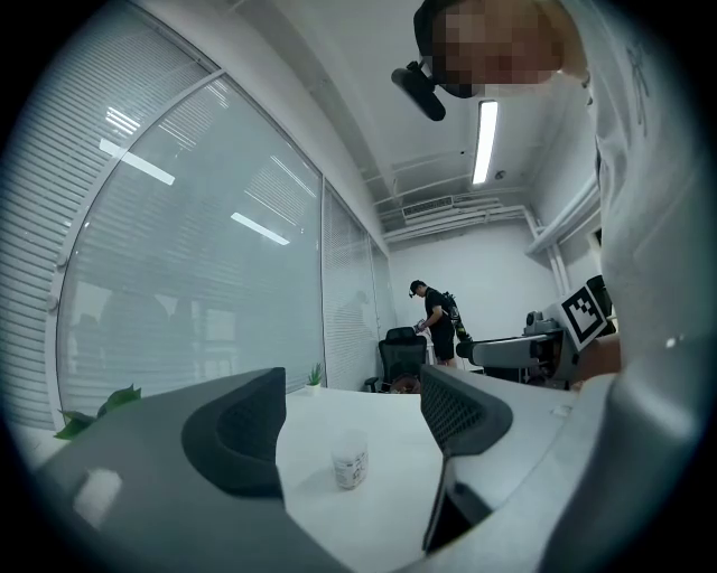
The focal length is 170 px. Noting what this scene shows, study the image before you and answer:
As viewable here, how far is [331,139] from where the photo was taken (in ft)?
5.169

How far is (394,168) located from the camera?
2286 millimetres

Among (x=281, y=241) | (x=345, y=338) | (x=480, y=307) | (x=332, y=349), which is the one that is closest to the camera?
(x=281, y=241)

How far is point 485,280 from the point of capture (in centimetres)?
260.8

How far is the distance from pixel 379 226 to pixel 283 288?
256.7cm

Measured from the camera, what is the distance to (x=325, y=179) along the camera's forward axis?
131.1 centimetres

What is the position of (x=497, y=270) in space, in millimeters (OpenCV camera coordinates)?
(2554, -281, 2554)

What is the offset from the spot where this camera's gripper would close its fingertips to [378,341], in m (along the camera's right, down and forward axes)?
(0.220, 0.570, 1.698)

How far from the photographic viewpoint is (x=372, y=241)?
7.800ft

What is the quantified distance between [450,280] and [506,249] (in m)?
1.316

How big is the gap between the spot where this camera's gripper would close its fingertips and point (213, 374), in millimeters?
574

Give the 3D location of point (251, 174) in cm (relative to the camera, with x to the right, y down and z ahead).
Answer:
(-49.3, -52.1, 62.6)

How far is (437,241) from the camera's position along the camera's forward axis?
3.117m

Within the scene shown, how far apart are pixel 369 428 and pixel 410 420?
11.6cm

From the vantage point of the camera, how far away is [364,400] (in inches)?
22.10

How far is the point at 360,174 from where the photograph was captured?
2458mm

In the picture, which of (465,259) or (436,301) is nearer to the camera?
(436,301)

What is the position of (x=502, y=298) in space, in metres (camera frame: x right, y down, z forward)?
(2.536, 0.221, 2.426)

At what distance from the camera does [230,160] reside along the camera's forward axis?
1.692 feet

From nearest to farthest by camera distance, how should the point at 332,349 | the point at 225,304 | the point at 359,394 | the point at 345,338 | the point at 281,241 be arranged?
the point at 225,304 → the point at 359,394 → the point at 281,241 → the point at 332,349 → the point at 345,338

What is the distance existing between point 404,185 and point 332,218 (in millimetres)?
2033

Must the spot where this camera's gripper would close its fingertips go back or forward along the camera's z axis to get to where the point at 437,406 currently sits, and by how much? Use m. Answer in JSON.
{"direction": "back", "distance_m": 0.043}

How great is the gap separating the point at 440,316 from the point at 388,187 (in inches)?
85.90

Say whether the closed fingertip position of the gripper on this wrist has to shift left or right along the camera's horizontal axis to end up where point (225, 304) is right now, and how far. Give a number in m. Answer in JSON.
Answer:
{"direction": "left", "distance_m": 0.449}

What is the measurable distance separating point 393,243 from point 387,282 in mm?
1132

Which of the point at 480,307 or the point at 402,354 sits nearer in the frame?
the point at 402,354

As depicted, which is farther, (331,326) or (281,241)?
(331,326)
